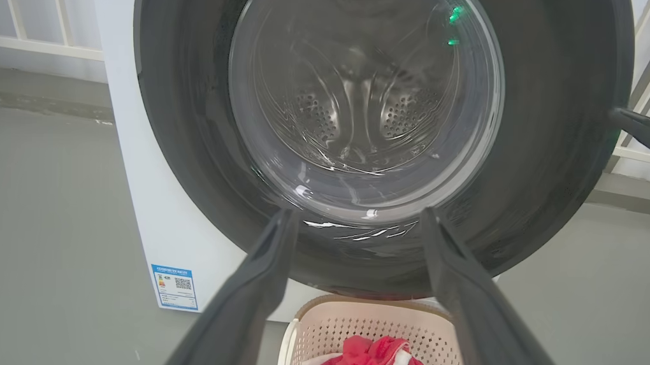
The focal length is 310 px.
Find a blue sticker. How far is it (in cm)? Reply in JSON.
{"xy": [171, 278], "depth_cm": 52.6}
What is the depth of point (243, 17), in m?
0.335
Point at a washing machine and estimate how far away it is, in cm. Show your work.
Location: (415, 52)
Opposite edges: (118, 133), (616, 133)
Size in the image = 616 - 118 = 498 px
Physical size ≈ 55.6 cm
Distance from the camera = focal length * physical size / size in the image = 310 * 55.6 / 498 = 34.6 cm
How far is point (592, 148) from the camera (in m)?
0.283
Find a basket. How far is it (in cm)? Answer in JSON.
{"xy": [333, 318], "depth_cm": 52.1}
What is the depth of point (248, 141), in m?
0.403
